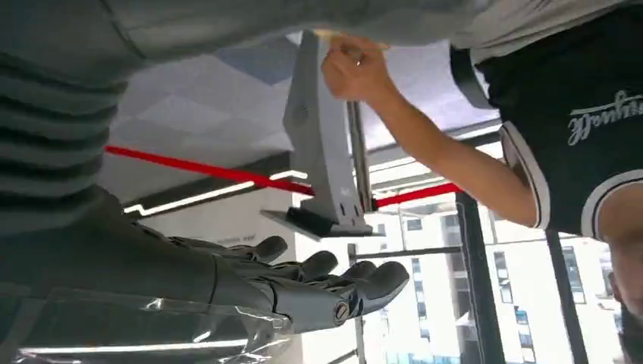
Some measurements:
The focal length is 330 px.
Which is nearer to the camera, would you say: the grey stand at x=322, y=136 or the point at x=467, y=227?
The grey stand at x=322, y=136.

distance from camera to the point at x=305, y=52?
1.42 m.

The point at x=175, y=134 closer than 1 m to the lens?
Nope.

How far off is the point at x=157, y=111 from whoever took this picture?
2.39 m.

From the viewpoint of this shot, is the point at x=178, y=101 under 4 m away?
Yep.

